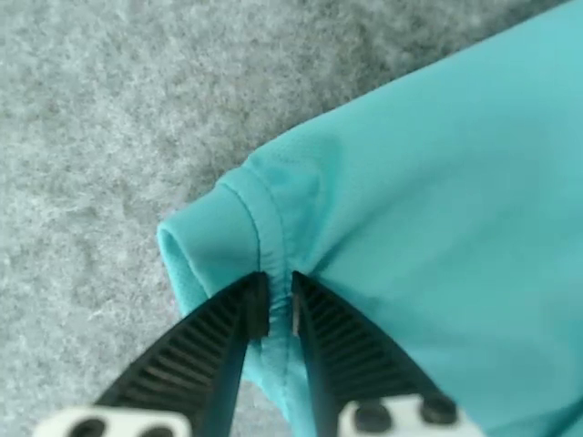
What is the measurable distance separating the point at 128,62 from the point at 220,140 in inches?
1.27

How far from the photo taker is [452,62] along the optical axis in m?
0.108

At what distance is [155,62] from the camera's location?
0.373ft

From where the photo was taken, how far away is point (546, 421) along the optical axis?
13.3cm

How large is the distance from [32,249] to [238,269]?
6.5 centimetres

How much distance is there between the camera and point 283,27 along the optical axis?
0.111 metres

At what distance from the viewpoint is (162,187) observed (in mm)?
121

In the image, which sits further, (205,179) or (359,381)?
(205,179)

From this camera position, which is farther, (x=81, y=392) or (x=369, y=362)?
(x=81, y=392)

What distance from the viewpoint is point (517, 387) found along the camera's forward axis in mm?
128

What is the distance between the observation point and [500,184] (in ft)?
0.378

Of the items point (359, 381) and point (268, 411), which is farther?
point (268, 411)

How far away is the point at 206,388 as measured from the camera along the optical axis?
0.080 meters

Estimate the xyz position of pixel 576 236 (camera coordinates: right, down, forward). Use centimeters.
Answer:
(8.2, 0.5, 11.9)

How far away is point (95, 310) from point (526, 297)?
13.2cm

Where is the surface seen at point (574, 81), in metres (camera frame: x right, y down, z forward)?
(0.074, -0.036, 0.107)

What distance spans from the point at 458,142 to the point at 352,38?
0.130 feet

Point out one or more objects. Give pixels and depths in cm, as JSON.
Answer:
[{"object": "teal shirt", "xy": [436, 182], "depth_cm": 11.4}]
